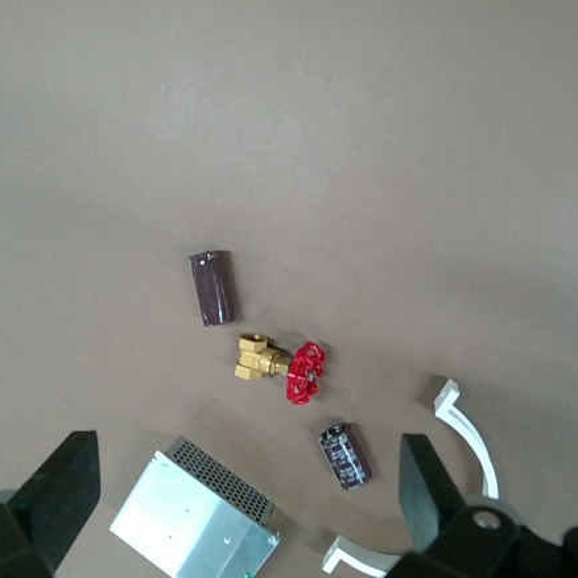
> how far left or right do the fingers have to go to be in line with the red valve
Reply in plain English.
The left-right offset of the red valve with respect to the end effector is 0.029 m to the right.
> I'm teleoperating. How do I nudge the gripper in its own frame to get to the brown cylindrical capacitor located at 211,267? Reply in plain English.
The hand-frame displacement from the fingertips to the brown cylindrical capacitor located at 211,267 is 0.048 m to the left, 0.039 m up and 0.265 m forward.
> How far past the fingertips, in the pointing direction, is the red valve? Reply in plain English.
Projected onto the approach axis, the distance from the fingertips to the red valve comes to 0.232 m.
